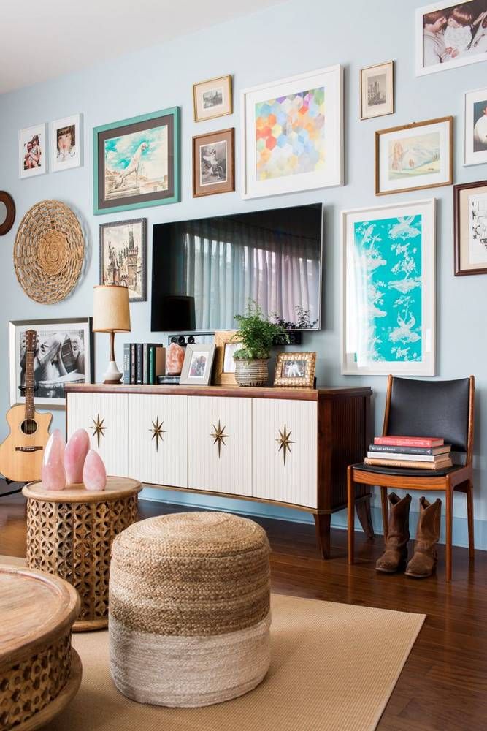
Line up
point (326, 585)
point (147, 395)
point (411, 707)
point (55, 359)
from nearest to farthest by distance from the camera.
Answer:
point (411, 707) < point (326, 585) < point (147, 395) < point (55, 359)

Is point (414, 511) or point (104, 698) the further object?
point (414, 511)

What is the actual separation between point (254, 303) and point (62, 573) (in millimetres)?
1965

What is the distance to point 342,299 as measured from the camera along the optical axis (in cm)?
345

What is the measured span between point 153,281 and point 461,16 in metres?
2.18

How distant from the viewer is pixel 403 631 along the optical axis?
2080mm

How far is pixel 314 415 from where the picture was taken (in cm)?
293

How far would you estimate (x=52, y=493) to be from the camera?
2.13 m

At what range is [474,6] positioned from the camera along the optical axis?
3074 millimetres

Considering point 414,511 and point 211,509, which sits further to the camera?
point 211,509

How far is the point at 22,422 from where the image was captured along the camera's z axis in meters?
4.21

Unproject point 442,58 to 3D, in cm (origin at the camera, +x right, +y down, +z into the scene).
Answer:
(96, -148, 316)

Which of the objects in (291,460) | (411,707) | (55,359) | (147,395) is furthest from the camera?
(55,359)

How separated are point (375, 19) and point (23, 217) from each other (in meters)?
2.88

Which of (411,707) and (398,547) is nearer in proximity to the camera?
(411,707)

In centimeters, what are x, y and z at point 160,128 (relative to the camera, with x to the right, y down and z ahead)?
(-52, -150, 416)

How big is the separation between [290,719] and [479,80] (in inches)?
111

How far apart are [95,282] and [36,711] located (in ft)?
11.4

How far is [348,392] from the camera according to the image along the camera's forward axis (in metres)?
3.10

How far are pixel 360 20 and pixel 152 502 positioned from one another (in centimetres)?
301

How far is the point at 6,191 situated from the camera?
199 inches

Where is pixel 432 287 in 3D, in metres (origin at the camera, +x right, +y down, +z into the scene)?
(0.92, -0.38, 3.18)

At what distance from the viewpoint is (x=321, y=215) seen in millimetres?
3447
